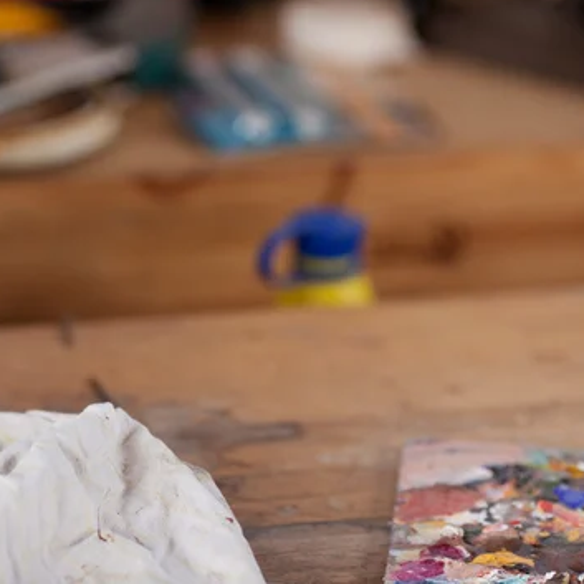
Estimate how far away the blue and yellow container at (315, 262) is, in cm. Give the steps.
Opposite edges: (256, 256), (364, 256)
True size ≈ 7.0 cm
Apparent size = 364 − 256 = 108 px
Focal length ≈ 3020 px
Depth = focal length × true size / apparent size = 3020 × 7.0 / 108 = 195.7 cm
